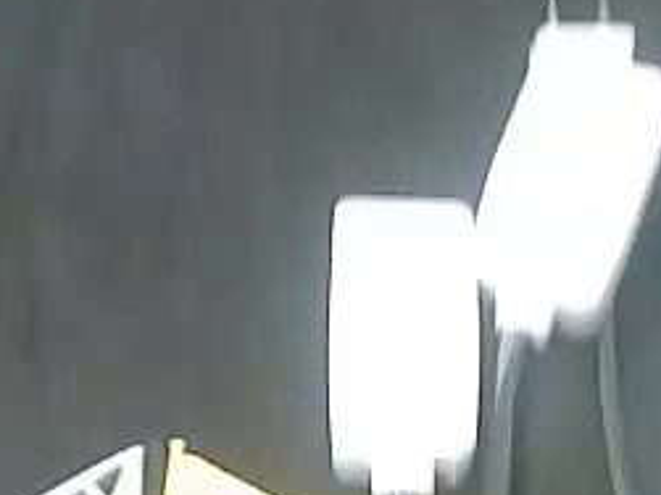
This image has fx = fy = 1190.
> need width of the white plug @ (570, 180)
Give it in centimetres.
roughly 3.3 centimetres
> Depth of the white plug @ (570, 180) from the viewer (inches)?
roughly 10.0 inches
